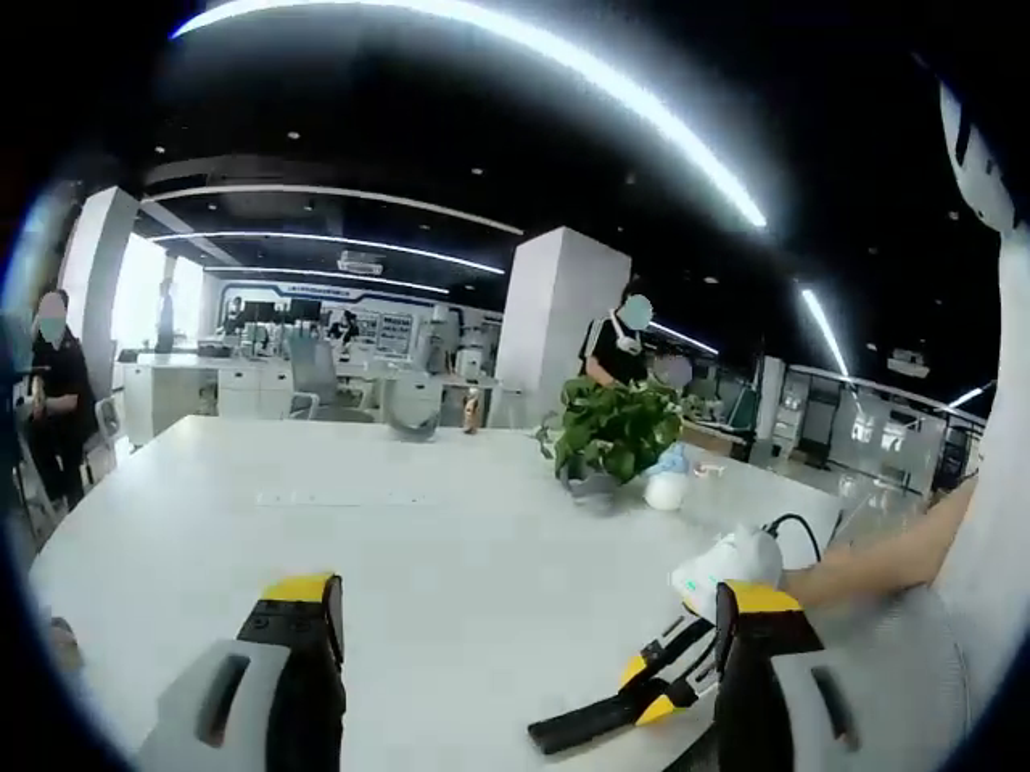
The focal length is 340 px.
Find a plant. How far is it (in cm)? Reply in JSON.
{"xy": [617, 427], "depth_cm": 75.4}
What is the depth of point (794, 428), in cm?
470.6
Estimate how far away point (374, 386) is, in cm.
263.2
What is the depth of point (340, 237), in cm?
372.2
